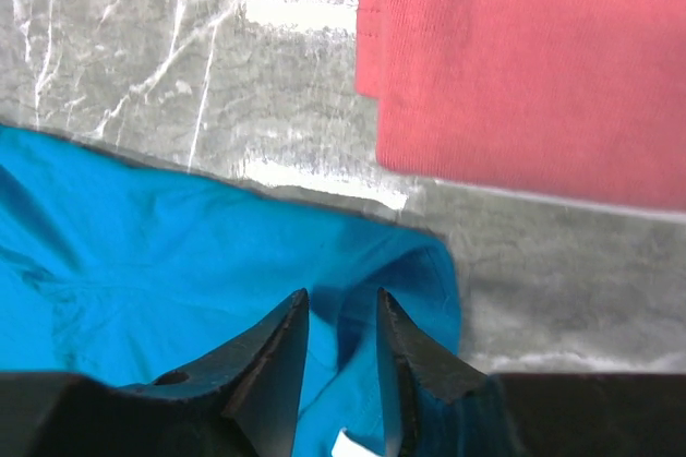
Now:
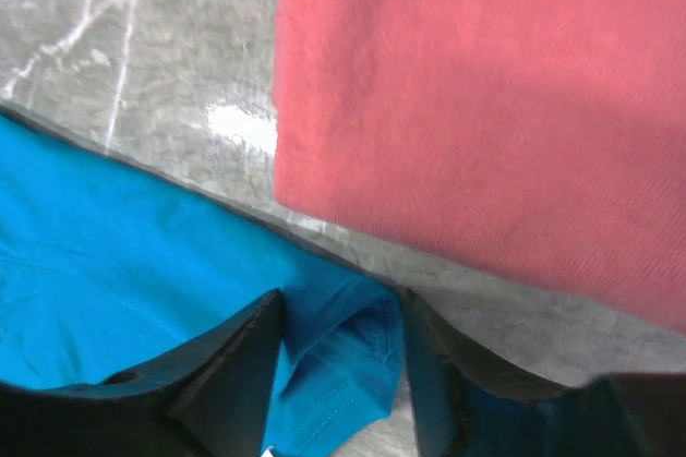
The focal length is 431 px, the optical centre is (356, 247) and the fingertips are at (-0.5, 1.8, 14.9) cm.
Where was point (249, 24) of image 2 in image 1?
[321, 34]
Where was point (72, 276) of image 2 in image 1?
[142, 289]
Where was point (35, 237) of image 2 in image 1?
[108, 260]
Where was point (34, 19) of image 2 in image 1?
[125, 63]
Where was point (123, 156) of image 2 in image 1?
[204, 173]
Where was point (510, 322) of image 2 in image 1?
[595, 279]
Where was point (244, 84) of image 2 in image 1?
[318, 88]
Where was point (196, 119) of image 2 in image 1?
[273, 128]
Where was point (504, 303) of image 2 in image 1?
[587, 260]
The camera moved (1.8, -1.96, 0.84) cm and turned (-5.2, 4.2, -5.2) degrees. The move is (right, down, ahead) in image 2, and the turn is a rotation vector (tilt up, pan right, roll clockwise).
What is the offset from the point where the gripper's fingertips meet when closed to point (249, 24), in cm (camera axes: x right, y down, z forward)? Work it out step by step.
Same point in image 1: (321, 34)
Lens distortion: small
Without the rotation = (321, 34) rotated by (5.2, -4.2, 5.2) degrees = (309, -23)
Shift in x = 309 − 249 = 60 px
Pixels from centre = 309 − 356 = -47 px
Depth = (focal length × move right − pixels from centre × move ahead) / shift = (431 × 1.8 − (-47) × 0.84) / 60 = (775.8 − (-39.48)) / 60 = 815.28 / 60 = 13.6 cm
Right of the camera = (x − centre x) × depth / focal length = (249 − 356) × 13.6 / 431 = -3.4 cm
Down from the camera = (y − centre y) × depth / focal length = (24 − 247) × 13.6 / 431 = -7.0 cm
Offset = (right, down, depth) − fingertips = (-3.4, -7.0, 13.6) − (-0.5, 1.8, 14.9) = (-2.9, -8.8, -1.3) cm
Would closing now pinch that exact spot? no
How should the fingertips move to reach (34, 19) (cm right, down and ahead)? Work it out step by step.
Same point in image 1: (125, 63)
Lens distortion: small
Without the rotation = (125, 63) rotated by (5.2, -4.2, 5.2) degrees = (92, -19)
Shift in x = 92 − 34 = 58 px
Pixels from centre = 92 − 356 = -264 px
Depth = (focal length × move right − pixels from centre × move ahead) / shift = (431 × 1.8 − (-264) × 0.84) / 58 = (775.8 − (-221.76)) / 58 = 997.56 / 58 = 17.2 cm
Right of the camera ≈ -13.0 cm
Down from the camera ≈ -9.2 cm
Offset = (right, down, depth) − fingertips = (-13.0, -9.2, 17.2) − (-0.5, 1.8, 14.9) = (-12.5, -11.0, 2.3) cm
Would closing now pinch that exact spot? no
